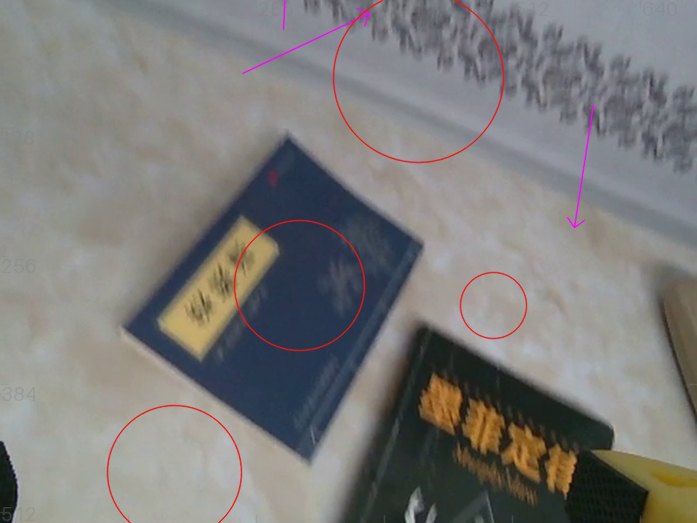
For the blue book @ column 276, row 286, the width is 0.128 m.
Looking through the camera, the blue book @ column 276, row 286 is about 0.361 m away.
